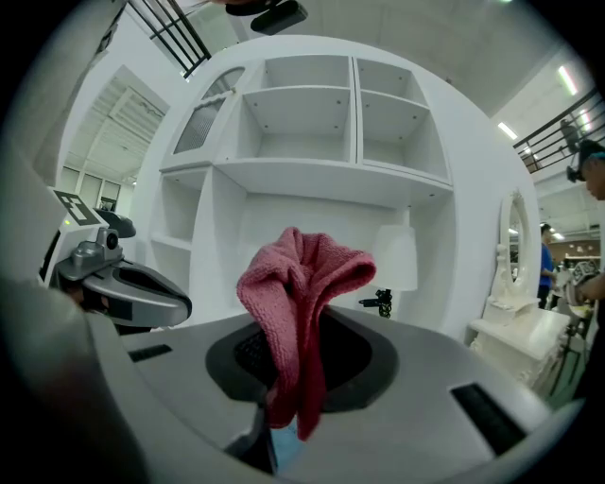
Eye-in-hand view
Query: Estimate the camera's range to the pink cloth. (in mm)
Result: Roughly 91 mm.
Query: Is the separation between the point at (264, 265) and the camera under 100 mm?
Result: Yep
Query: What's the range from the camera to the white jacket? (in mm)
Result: This image doesn't seem to have a white jacket in it.
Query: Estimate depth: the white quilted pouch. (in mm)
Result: I can't find the white quilted pouch in this picture.
